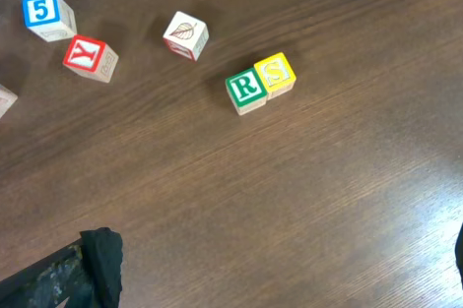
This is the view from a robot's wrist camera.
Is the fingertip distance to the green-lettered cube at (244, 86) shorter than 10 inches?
yes
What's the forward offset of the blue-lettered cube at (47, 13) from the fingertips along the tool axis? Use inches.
roughly 9.3 inches
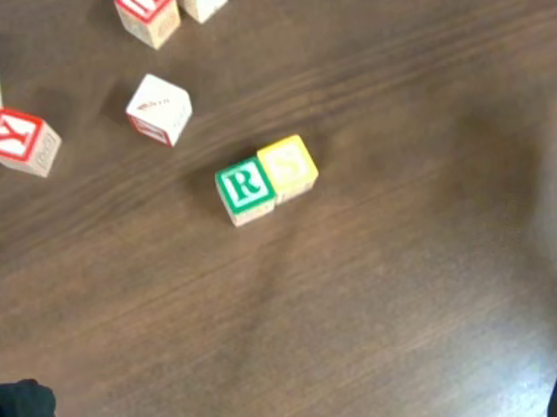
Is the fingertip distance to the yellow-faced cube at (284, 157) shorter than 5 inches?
no
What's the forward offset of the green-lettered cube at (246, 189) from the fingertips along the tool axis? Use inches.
roughly 8.3 inches
